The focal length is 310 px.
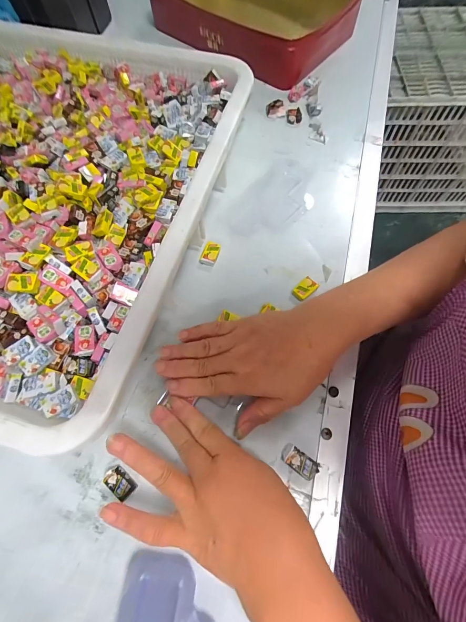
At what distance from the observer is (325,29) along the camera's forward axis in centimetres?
44.6

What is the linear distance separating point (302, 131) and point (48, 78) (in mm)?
352

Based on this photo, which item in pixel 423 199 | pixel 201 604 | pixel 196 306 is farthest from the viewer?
pixel 423 199

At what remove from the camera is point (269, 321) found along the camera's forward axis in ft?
0.946

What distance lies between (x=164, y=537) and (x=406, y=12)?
1584 mm

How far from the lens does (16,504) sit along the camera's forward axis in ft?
0.853

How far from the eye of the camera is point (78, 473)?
272 millimetres

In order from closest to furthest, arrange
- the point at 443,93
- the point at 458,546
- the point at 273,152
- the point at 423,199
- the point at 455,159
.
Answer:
the point at 458,546, the point at 273,152, the point at 443,93, the point at 455,159, the point at 423,199

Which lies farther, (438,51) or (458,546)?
(438,51)

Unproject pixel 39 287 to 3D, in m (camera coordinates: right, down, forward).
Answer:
(-0.174, -0.021, 0.274)

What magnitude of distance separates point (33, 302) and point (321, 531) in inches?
12.26

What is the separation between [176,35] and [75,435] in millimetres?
631

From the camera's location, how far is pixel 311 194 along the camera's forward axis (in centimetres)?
39.6

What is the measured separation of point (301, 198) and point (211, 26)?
0.310 m

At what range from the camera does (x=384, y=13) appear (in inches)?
22.33

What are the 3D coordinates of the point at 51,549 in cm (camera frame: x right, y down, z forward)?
(-14.7, 19.3, 24.8)

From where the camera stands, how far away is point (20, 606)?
0.774 ft

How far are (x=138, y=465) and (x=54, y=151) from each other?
371 mm

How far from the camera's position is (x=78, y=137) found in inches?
14.29

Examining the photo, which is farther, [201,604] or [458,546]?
[201,604]

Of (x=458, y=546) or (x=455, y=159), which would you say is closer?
(x=458, y=546)

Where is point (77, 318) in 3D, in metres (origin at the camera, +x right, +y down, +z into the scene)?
(-0.139, 0.007, 0.273)

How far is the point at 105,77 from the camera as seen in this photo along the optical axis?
16.81 inches
